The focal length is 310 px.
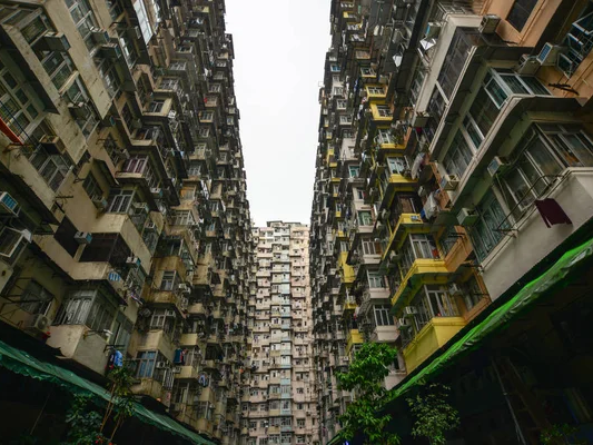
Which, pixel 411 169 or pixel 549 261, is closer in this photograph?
pixel 549 261

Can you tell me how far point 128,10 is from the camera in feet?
61.4

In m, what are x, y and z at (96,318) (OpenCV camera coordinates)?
(-8.82, 4.25, 14.24)

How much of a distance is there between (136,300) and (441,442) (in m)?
15.7

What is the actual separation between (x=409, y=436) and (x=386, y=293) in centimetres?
848

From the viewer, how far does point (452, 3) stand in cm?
1486

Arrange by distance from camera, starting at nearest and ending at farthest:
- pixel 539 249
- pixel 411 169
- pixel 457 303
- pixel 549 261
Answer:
pixel 549 261
pixel 539 249
pixel 457 303
pixel 411 169

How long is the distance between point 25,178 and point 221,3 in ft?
124

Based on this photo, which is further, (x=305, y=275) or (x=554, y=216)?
(x=305, y=275)

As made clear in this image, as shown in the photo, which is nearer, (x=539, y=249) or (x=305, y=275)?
(x=539, y=249)

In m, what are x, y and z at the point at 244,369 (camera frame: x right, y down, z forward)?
(-7.33, 20.85, 44.72)

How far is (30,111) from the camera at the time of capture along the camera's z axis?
11831mm

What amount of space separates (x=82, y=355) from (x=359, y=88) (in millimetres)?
26194

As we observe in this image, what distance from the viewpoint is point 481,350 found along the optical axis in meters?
9.65

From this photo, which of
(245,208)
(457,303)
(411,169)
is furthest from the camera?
(245,208)

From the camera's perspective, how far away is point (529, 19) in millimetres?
10871

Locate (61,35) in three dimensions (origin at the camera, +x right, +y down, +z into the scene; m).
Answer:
(-8.98, -7.19, 12.42)

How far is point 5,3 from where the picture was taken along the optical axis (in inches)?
451

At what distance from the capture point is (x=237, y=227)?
43186 millimetres

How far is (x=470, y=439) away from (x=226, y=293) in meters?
27.1

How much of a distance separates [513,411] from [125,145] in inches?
866

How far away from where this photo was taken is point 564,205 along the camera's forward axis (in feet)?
26.3

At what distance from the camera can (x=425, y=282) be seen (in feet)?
52.4
